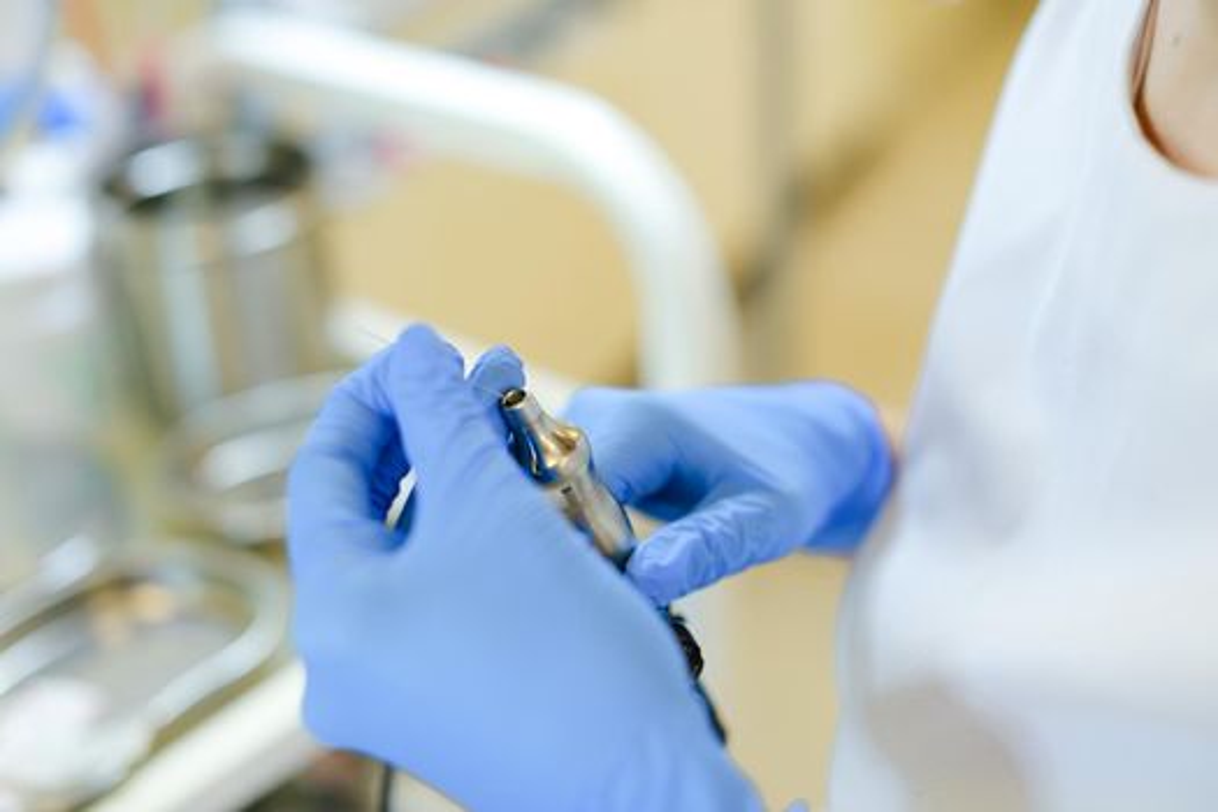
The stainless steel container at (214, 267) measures 10.2 centimetres across.
